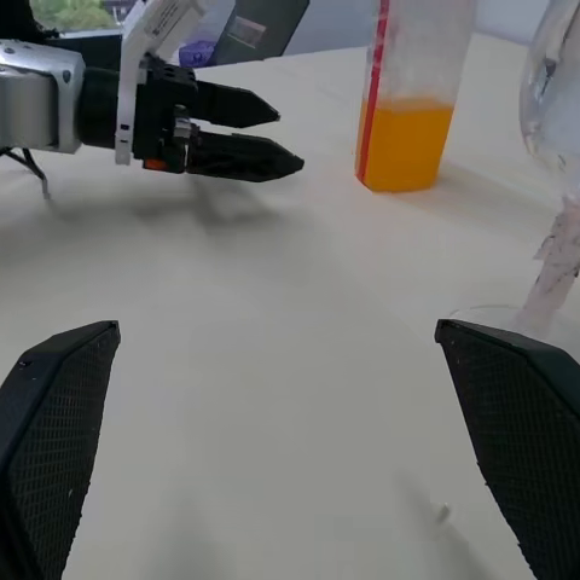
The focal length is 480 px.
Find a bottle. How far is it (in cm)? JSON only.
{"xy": [418, 51], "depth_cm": 29.2}
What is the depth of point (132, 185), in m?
0.377
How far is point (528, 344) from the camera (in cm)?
7.9
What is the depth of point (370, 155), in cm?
33.3
